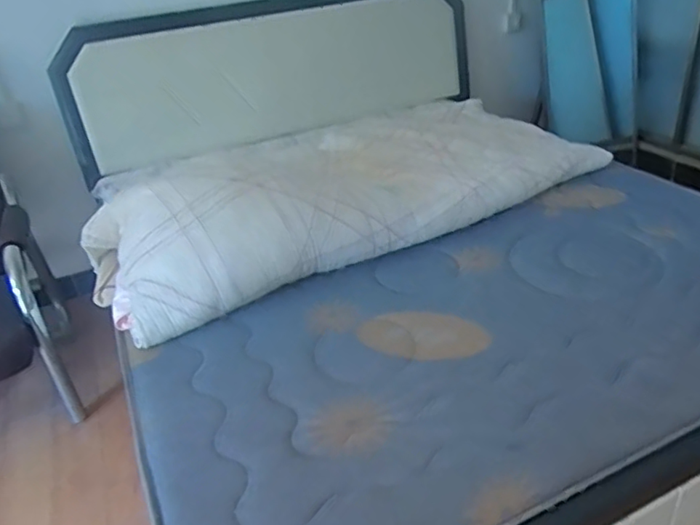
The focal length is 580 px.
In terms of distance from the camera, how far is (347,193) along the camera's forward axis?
156.1 cm

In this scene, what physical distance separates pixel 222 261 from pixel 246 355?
0.874 feet

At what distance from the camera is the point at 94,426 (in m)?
1.751

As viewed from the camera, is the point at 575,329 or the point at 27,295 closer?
the point at 575,329

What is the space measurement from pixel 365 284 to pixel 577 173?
2.860 ft

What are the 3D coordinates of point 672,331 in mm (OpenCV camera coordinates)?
(709, 152, 1246)

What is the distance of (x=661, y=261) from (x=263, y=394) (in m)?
1.047

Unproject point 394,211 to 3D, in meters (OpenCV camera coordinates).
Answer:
(0.120, -0.139, 1.556)

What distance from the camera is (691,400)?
1.056m

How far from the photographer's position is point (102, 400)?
1867 millimetres

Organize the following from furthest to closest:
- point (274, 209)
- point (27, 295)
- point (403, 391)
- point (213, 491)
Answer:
point (27, 295)
point (274, 209)
point (403, 391)
point (213, 491)

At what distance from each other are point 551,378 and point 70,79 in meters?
1.857

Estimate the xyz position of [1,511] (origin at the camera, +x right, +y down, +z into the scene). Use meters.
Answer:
(-0.939, 0.670, 1.579)

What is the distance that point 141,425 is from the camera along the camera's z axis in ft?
3.976

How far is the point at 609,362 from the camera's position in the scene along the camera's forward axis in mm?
1184

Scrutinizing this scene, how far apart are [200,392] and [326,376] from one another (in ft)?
0.863

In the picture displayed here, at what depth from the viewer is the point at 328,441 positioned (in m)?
1.061

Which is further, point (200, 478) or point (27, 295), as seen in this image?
point (27, 295)

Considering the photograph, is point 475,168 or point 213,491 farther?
point 475,168

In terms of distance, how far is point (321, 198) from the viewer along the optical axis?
5.044 ft

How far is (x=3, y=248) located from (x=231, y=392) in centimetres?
94.6

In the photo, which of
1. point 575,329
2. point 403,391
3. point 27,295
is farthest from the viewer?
point 27,295

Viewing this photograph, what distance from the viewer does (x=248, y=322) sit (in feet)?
4.642
